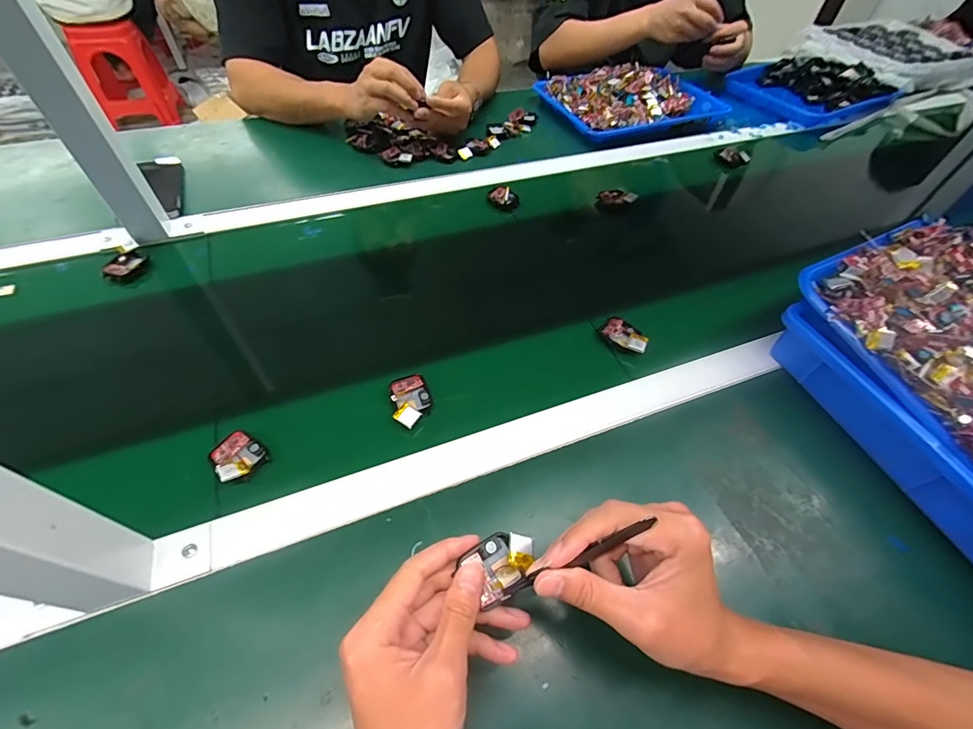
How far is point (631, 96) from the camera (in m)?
0.819
